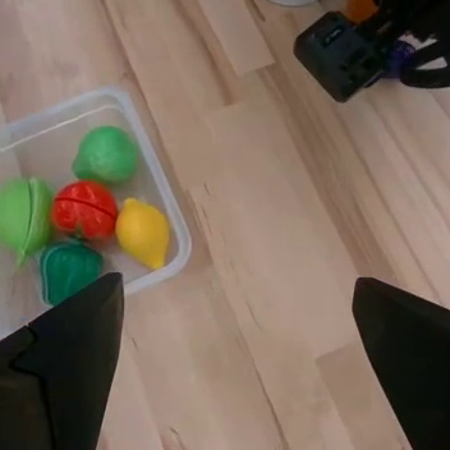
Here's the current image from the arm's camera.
### Which way should the yellow lemon slide to reach the nearer side edge of the photo, right or left?
left

### For the red tomato at (87, 209) to switch to the other side of the gripper, must it move right or left in the camera's view?
right

### A stop to keep the yellow lemon from being shoved away by the gripper should go on which side of the yellow lemon, left or right, in the camera's view?
left

### Moving the red tomato at (87, 209) away from the photo's centre by pushing: which side is the pusher on, left or right?
right

